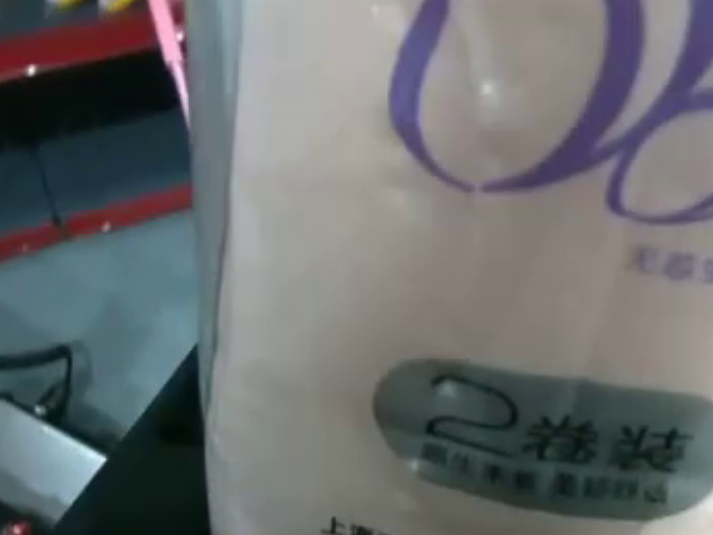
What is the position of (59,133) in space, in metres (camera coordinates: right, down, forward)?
(-0.451, -0.207, 1.132)

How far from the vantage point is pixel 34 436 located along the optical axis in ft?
3.013

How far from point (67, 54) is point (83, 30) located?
0.035 metres

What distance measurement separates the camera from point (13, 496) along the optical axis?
35.75 inches

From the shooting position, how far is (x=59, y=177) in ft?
3.697

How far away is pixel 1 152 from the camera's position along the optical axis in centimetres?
112.4

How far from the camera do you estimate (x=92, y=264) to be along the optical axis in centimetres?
117.9

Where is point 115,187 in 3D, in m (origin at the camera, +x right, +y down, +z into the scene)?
(-0.369, -0.125, 1.132)

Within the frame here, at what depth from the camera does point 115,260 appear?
1.180m

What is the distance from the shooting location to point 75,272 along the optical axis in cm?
117.6

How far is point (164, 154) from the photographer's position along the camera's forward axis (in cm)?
114.4

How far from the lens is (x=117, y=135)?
1.142 meters

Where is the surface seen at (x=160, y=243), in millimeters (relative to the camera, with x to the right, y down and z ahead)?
(-315, -39, 1184)
